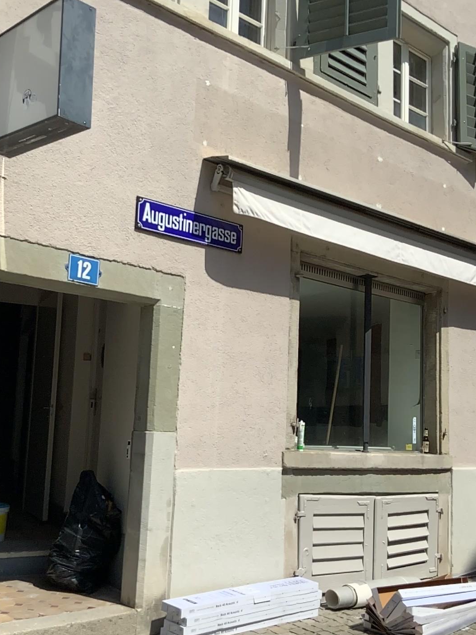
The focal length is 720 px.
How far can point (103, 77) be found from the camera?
4.46 metres

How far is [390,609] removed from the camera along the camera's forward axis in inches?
178

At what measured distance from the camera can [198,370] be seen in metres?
4.81

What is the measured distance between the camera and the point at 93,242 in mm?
4345

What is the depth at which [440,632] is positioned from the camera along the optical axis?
459cm

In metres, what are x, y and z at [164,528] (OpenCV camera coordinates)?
(-0.47, 1.35, 4.53)

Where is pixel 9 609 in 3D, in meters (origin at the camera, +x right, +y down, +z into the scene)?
(-1.33, 1.69, 4.10)

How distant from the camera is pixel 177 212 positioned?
15.6ft

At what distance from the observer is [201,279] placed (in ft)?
16.0

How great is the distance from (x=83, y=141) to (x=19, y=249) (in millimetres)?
792

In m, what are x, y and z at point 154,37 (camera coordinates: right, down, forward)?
(-0.55, -1.84, 4.81)

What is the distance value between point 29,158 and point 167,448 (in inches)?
76.4

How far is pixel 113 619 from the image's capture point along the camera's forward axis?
14.2ft

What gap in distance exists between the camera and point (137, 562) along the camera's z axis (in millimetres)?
4548
